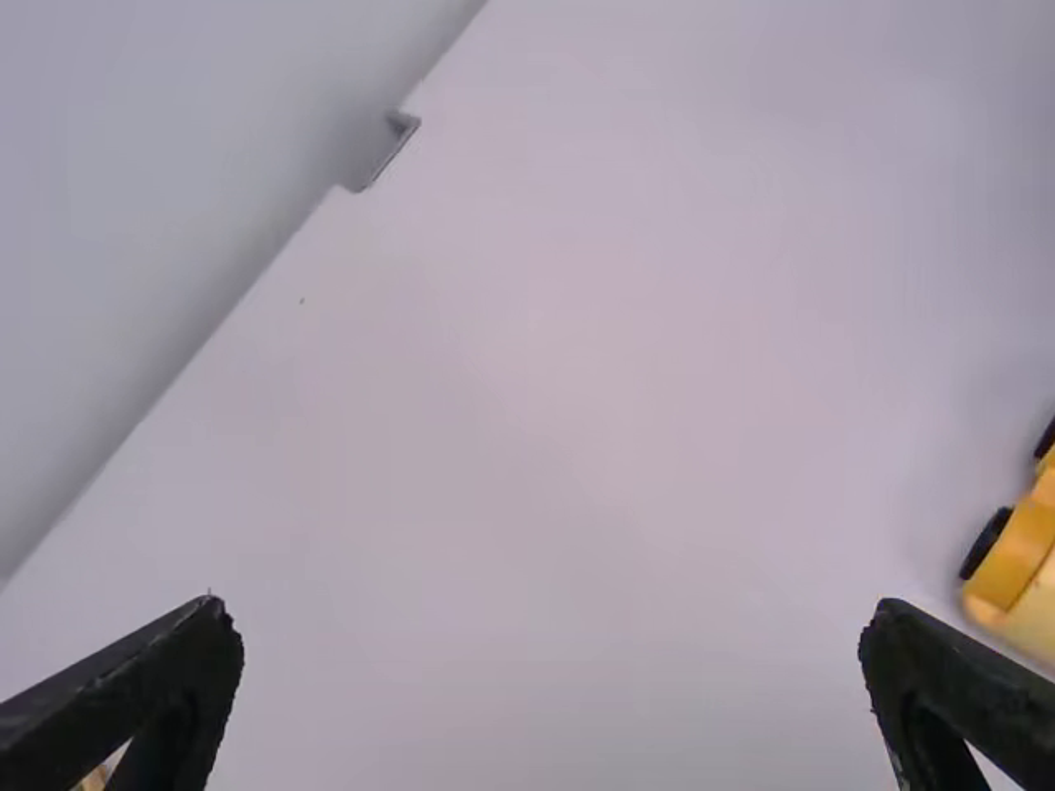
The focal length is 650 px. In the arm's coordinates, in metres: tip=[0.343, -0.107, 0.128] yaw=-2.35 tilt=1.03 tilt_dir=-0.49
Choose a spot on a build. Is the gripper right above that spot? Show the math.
Build: at (1012, 569)
Going straight down, the gripper lands at: (741, 704)
Gap right in the picture ≈ 0.087 m
Gap up in the picture ≈ 0.031 m
Picture right, in the arm's axes = (cos(yaw), sin(yaw)) = (cos(-2.35), sin(-2.35)) = (-0.703, -0.711)
Picture up, in the arm's axes = (-sin(yaw), cos(yaw)) = (0.711, -0.703)
Move = gap right · picture right + gap up · picture up = 0.087 · (-0.703, -0.711) + 0.031 · (0.711, -0.703) = (-0.039, -0.084) m
Goal = tip + move = (0.343, -0.107) + (-0.039, -0.084) = (0.304, -0.191) m
Length of the move = √((-0.039)² + (-0.084)²) = 0.093 m
Lined up (within 0.02 m)? 0.093 ≥ 0.02, so no
